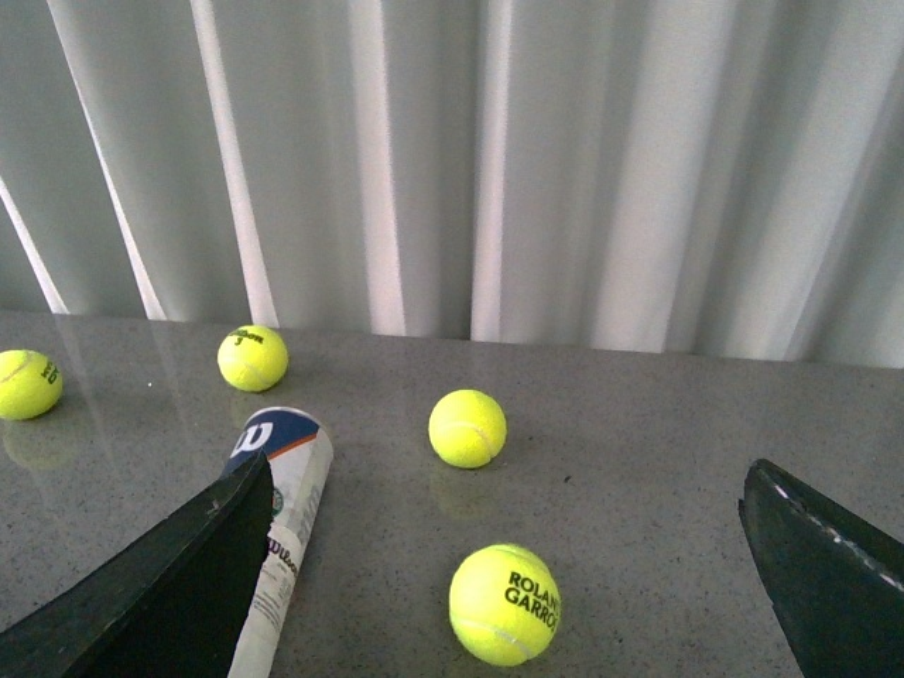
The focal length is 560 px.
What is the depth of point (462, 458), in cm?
47.0
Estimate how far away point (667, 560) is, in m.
0.41
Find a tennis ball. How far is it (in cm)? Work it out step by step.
Position in the image: (503, 592)
Edges: (453, 630), (553, 580)
Size in pixels = √((553 − 453)² + (630 − 580)²) = 112 px
Physical size ≈ 6.5 cm
Distance from the camera = focal length × physical size ÷ size in pixels = 560 × 6.5 ÷ 112 = 32.5 cm
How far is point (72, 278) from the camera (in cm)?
71.2
